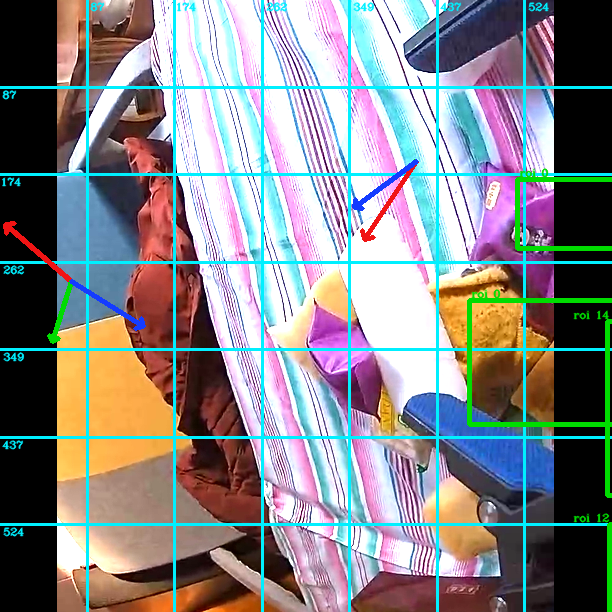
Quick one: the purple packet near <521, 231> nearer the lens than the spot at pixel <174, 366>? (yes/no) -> yes
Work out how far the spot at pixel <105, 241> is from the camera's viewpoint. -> 82.5 centimeters
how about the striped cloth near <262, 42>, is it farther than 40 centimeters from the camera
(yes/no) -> no
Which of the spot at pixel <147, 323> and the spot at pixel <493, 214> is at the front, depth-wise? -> the spot at pixel <493, 214>
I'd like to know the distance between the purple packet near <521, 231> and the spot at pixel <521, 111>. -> 6.7 centimeters
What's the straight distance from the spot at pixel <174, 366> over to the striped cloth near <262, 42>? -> 45.2 centimeters
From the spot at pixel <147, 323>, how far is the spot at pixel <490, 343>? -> 48.5 centimeters
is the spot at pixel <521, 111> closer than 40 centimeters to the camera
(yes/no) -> yes
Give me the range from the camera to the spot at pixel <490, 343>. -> 16.9 centimeters
